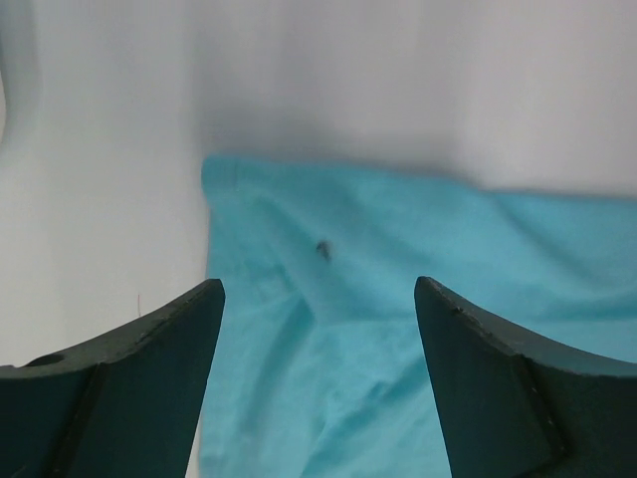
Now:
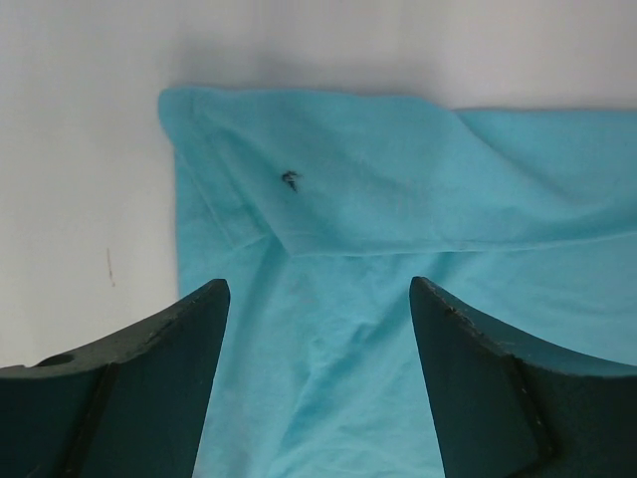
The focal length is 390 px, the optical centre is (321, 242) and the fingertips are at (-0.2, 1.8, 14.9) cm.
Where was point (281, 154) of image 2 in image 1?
[316, 225]
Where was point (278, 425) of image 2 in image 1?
[292, 472]
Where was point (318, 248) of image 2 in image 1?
[346, 316]
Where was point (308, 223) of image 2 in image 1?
[338, 292]
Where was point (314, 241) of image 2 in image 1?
[342, 309]
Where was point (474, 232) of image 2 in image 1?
[498, 306]
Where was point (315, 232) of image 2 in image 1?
[344, 300]
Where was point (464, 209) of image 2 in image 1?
[490, 285]
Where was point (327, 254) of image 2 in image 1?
[354, 321]
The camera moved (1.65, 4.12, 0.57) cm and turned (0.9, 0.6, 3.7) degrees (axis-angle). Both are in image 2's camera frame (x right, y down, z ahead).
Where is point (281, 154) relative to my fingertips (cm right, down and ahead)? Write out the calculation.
Same point in image 1: (316, 225)
Lens distortion: small
With the camera's turn undone = (316, 225) rotated by (-0.9, -0.6, -3.7) degrees = (311, 232)
Parallax in y = 232 - 154 = 78 px
Pixels from centre = 232 - 242 = -10 px
Depth = (focal length × move down - pixels from centre × move ahead) / parallax = (390 × 4.12 - (-10) × 0.57) / 78 = (1606.8 - (-5.7)) / 78 = 1612.5 / 78 = 20.7 cm
Right of the camera = (x - centre x) × depth / focal length = (281 - 321) × 20.7 / 390 = -2.1 cm
Down from the camera = (y - centre y) × depth / focal length = (154 - 242) × 20.7 / 390 = -4.7 cm
Offset = (right, down, depth) - fingertips = (-2.1, -4.7, 20.7) - (-0.2, 1.8, 14.9) = (-1.9, -6.5, 5.8) cm
Is that point where the fingertips would close? no
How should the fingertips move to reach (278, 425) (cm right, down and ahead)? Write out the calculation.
Same point in image 1: (292, 472)
Lens distortion: small
With the camera's turn undone = (292, 472) rotated by (-0.9, -0.6, -3.7) degrees = (303, 482)
Parallax in y = 482 - 425 = 57 px
Pixels from centre = 482 - 242 = 240 px
Depth = (focal length × move down - pixels from centre × move ahead) / parallax = (390 × 4.12 - 240 × 0.57) / 57 = (1606.8 - 136.8) / 57 = 1470 / 57 = 25.8 cm
Right of the camera = (x - centre x) × depth / focal length = (278 - 321) × 25.8 / 390 = -2.8 cm
Down from the camera = (y - centre y) × depth / focal length = (425 - 242) × 25.8 / 390 = 12.1 cm
Offset = (right, down, depth) - fingertips = (-2.8, 12.1, 25.8) - (-0.2, 1.8, 14.9) = (-2.6, 10.3, 10.9) cm
Is that point where the fingertips would close? no
